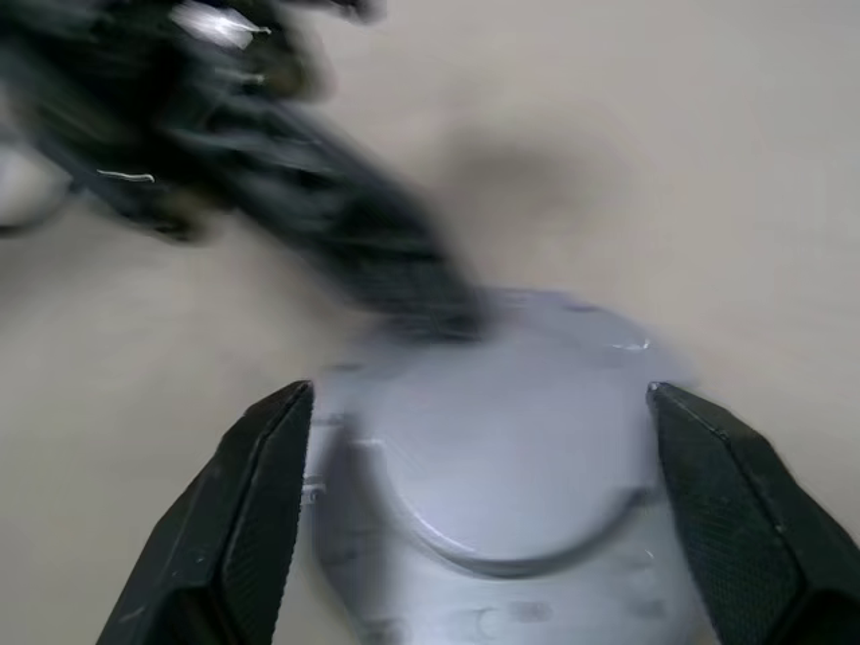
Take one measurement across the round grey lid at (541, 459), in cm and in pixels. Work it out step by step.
Physical size ~ 4.3 cm
Edges: (477, 344), (586, 541)
Apparent size = sqrt((586 - 477)**2 + (541 - 344)**2) = 225 px
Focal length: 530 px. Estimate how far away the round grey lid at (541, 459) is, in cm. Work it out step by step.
Depth = focal length * physical size / apparent size = 530 * 4.3 / 225 = 10.1 cm
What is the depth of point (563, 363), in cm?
11.0
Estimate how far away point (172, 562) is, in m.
0.062
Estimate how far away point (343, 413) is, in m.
0.111
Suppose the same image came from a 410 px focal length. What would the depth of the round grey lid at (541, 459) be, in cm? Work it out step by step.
Depth = focal length * physical size / apparent size = 410 * 4.3 / 225 = 7.8 cm
